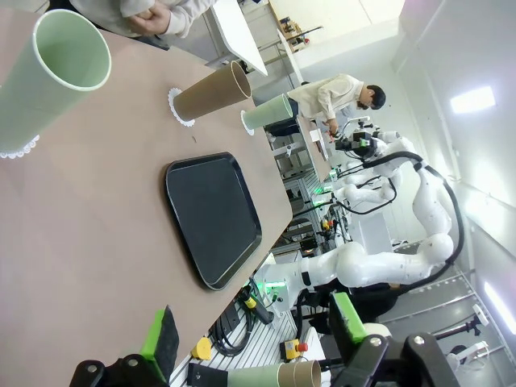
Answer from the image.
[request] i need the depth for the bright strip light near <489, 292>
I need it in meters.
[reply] 2.822 m
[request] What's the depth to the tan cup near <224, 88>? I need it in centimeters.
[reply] 56.2 cm
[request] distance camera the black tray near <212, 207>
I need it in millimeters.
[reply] 639 mm
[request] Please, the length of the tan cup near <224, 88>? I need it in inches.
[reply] 6.7 in
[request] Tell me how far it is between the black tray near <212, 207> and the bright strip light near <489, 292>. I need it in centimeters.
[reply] 407.2 cm
